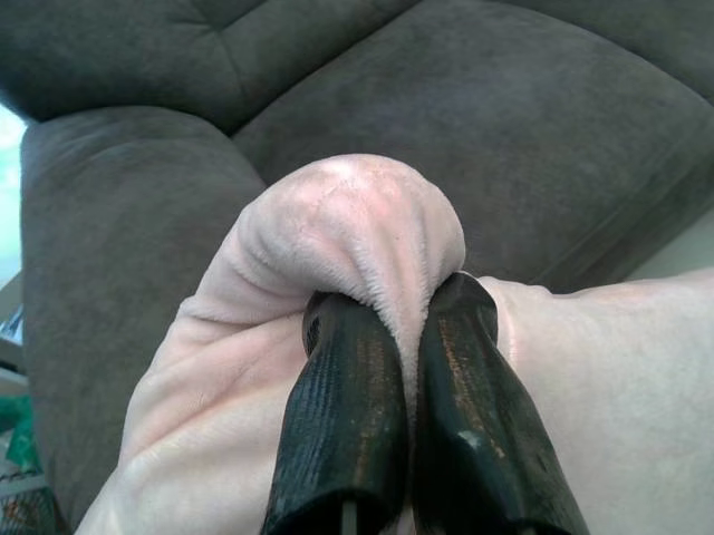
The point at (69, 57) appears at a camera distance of 58.4 centimeters.
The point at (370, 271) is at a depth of 7.3 centimeters.
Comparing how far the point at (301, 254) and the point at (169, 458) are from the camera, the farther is the point at (169, 458).
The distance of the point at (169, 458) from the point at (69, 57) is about 66.4 centimeters.
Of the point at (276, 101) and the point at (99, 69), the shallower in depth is the point at (99, 69).
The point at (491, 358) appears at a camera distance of 6.3 centimeters.
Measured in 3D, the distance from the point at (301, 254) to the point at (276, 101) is 72.1 centimeters.
